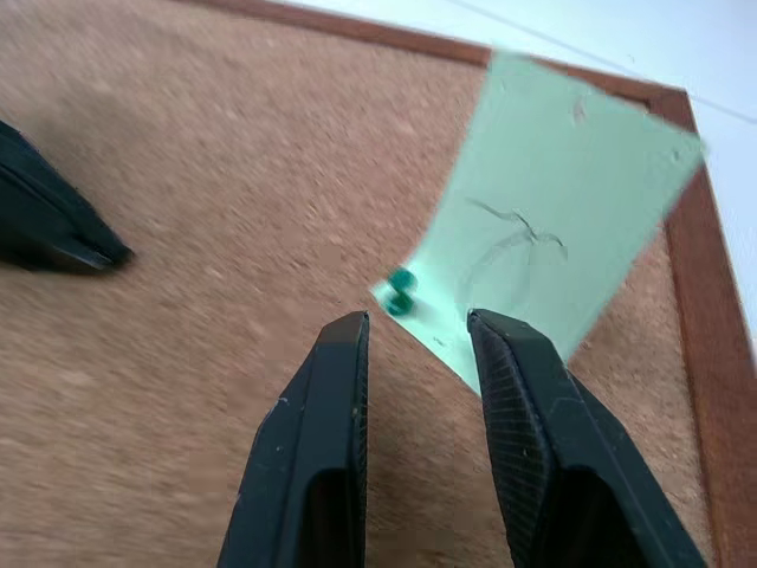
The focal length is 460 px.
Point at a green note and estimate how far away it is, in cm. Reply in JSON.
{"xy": [550, 200], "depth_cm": 11.3}
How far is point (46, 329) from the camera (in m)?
0.115
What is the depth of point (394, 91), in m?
0.195
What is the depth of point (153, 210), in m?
0.142
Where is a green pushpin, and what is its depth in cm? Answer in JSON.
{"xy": [400, 278], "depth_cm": 11.9}
